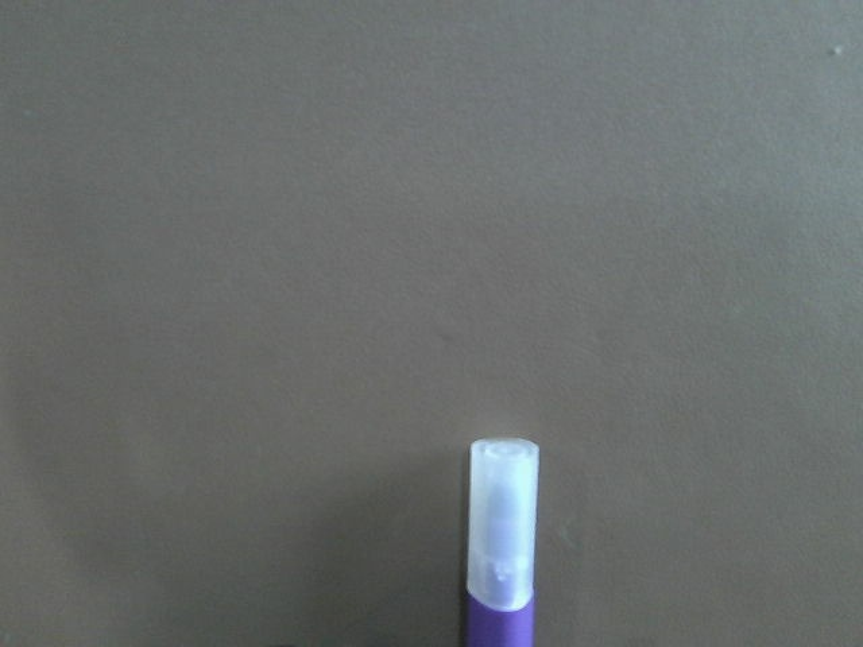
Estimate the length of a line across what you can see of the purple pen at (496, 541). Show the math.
Real size ≈ 1.5 cm
Edge pixels: (468, 541), (533, 543)
Apparent size = √((533 - 468)² + (543 - 541)²) = 65 px
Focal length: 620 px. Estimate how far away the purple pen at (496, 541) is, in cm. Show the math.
Distance from the camera = focal length × real size / apparent size = 620 × 1.5 / 65 = 14.3 cm
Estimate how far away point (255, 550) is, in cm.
15.2
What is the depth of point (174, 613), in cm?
15.4
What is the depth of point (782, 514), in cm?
15.5
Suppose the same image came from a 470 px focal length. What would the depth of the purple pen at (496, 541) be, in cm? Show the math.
Distance from the camera = focal length × real size / apparent size = 470 × 1.5 / 65 = 10.8 cm
